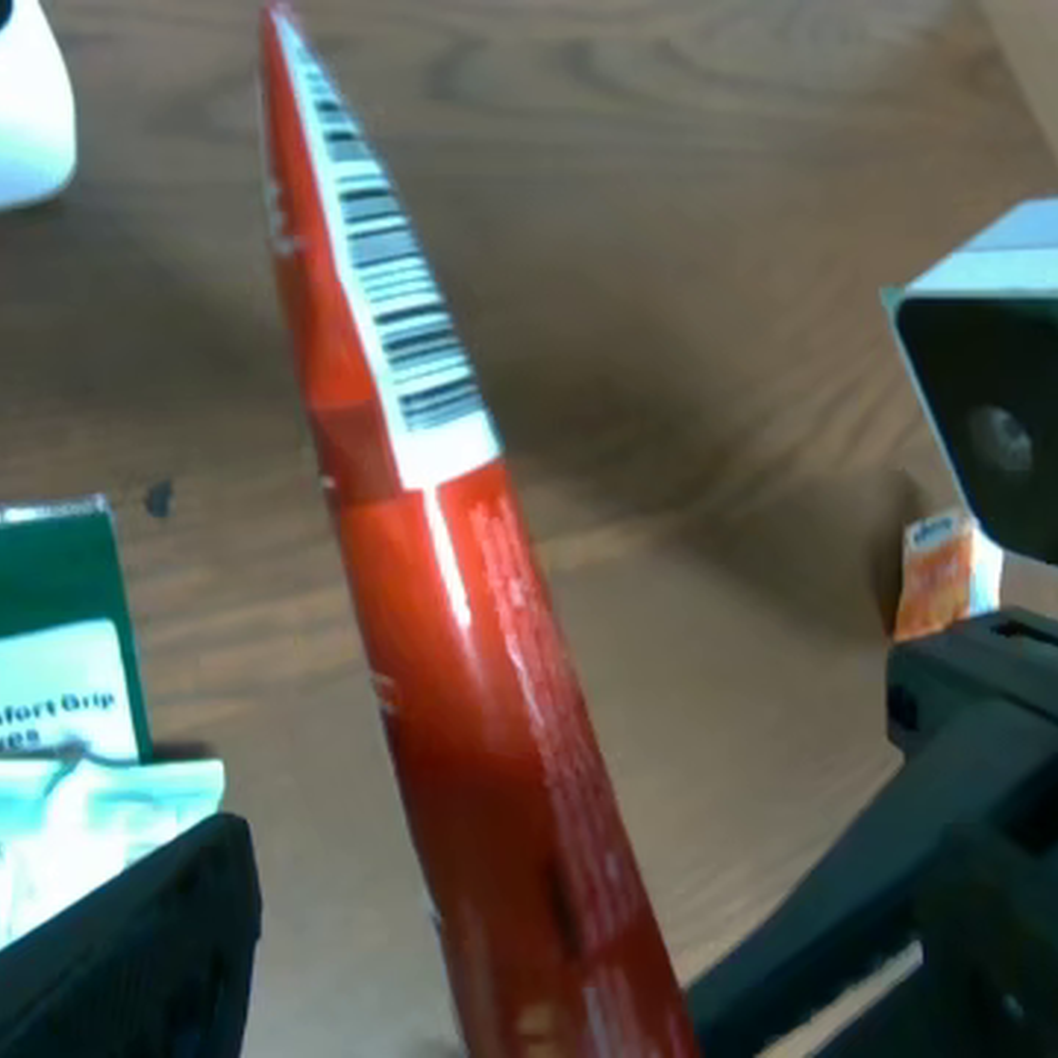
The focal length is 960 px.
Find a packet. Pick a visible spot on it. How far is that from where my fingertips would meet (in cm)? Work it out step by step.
Where the fingertips would meet: at (572, 869), depth: about 9.5 cm
Packet: at (565, 988), depth: about 7.9 cm
Forward = object depth - fingertip depth = 7.9 - 9.5 = -1.6 cm
Right of the fingertips: about 0.0 cm
Down from the fingertips: about 0.4 cm
Straight-line distance = sqrt(forward^2 + right^2 + down^2) = sqrt((-1.6)^2 + 0.0^2 + 0.4^2) = 1.6 cm
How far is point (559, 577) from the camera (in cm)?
43.1
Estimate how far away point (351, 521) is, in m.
0.074
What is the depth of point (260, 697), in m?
0.353
